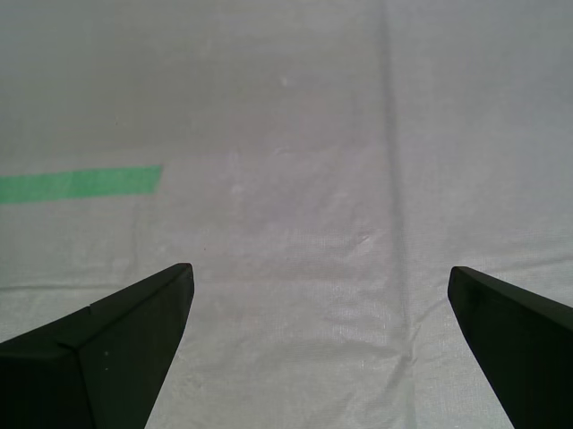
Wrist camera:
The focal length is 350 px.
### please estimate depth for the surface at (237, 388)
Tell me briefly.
Somewhere near 9.6 inches.

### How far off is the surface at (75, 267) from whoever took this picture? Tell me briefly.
Its depth is about 9.5 inches.

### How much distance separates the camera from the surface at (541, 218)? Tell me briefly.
Approximately 9.7 inches.

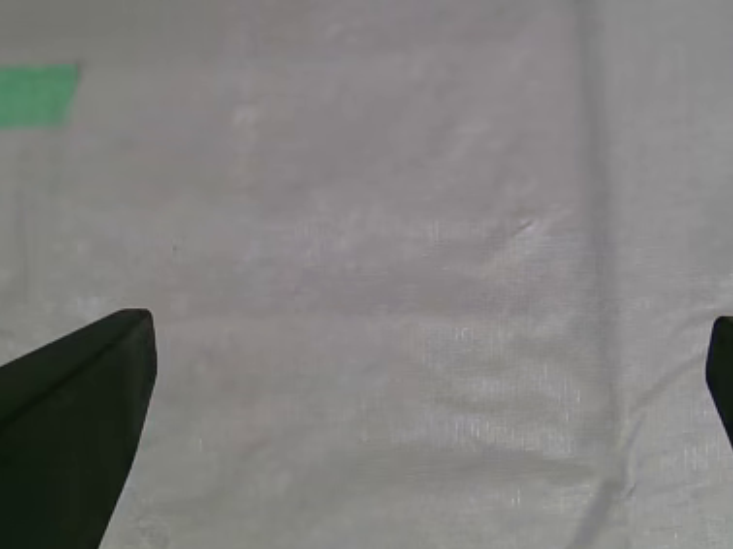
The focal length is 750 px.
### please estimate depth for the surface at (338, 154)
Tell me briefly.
Somewhere near 9.4 inches.

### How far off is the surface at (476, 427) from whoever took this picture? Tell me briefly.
Its depth is about 9.9 inches.

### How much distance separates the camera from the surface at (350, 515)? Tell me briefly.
Approximately 10.0 inches.

